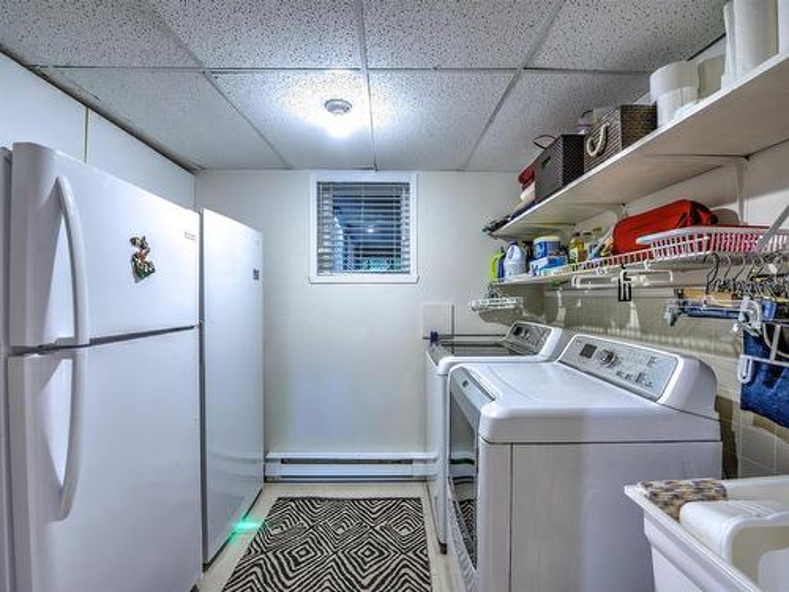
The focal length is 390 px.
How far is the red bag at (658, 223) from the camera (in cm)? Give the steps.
Endpoints: (611, 244), (711, 210)
True span: about 34.1 cm
Apparent span = sqrt((711 - 611)^2 + (244 - 210)^2) = 106 px
Distance = focal length * true span / apparent span = 390 * 34.1 / 106 = 125.5 cm
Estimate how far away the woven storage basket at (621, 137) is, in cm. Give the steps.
Endpoints: (583, 150), (655, 107)
True span: about 26.7 cm
Apparent span = sqrt((655 - 583)^2 + (150 - 107)^2) = 84 px
Distance = focal length * true span / apparent span = 390 * 26.7 / 84 = 124.0 cm
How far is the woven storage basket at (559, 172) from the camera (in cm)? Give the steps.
Endpoints: (584, 135), (536, 201)
True span: about 33.5 cm
Apparent span = sqrt((584 - 536)^2 + (201 - 135)^2) = 82 px
Distance = focal length * true span / apparent span = 390 * 33.5 / 82 = 159.3 cm
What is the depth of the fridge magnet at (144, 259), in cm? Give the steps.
Endpoints: (135, 235), (146, 278)
True span: about 15.1 cm
Apparent span = sqrt((146 - 135)^2 + (278 - 235)^2) = 44 px
Distance = focal length * true span / apparent span = 390 * 15.1 / 44 = 133.8 cm
